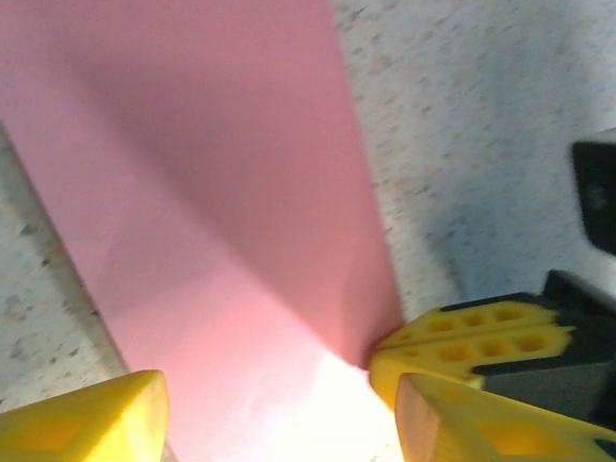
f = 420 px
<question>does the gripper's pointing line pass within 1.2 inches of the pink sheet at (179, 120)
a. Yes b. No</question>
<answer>b</answer>
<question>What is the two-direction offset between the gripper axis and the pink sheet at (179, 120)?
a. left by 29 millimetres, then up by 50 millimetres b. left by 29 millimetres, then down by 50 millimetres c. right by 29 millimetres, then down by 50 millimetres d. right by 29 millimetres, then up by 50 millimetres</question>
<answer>a</answer>
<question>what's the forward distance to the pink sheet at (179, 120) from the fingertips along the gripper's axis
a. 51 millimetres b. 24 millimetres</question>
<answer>a</answer>
